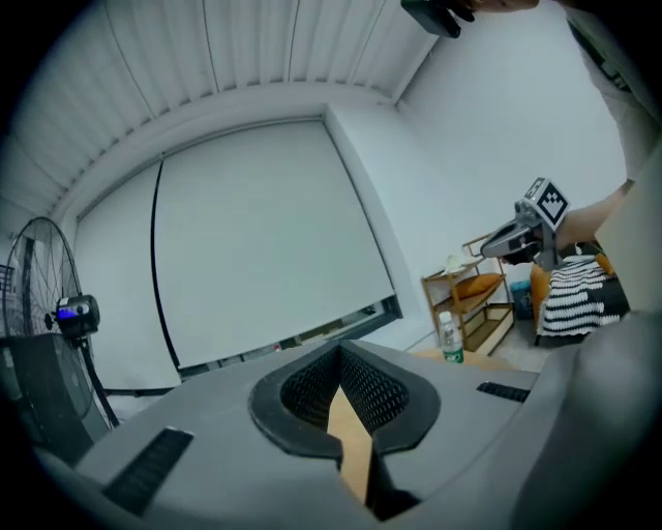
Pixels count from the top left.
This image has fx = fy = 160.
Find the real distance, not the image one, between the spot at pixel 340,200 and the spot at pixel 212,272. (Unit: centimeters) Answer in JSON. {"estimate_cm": 108.0}
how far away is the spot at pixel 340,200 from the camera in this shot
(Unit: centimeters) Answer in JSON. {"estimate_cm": 120.6}
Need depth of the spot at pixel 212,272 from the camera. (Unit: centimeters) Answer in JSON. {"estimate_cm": 88.5}
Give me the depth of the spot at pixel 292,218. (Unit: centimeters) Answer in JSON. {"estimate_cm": 108.1}
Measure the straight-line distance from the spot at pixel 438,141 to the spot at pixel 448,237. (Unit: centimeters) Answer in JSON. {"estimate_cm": 112.2}
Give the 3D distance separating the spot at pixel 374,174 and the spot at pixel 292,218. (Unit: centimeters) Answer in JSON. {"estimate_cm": 71.4}
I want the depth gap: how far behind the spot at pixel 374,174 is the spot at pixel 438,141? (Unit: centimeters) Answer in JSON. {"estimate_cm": 16.7}
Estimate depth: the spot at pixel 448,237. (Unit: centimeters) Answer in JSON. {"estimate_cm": 116.7}
